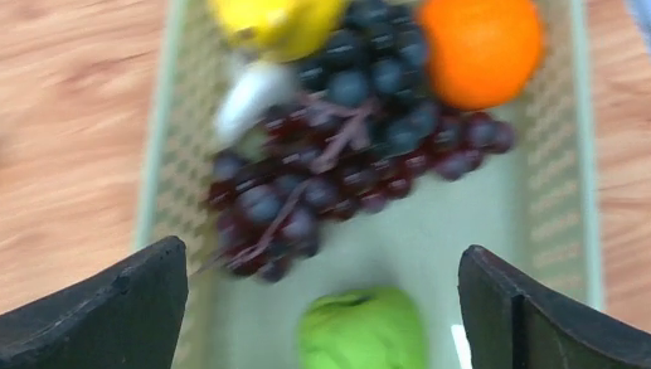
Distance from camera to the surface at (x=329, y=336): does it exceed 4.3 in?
yes

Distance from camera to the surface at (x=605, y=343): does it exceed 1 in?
yes

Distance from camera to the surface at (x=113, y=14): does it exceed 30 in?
no

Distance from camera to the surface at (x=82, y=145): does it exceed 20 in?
no

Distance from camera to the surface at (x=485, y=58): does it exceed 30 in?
no

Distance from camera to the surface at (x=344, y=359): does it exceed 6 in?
yes

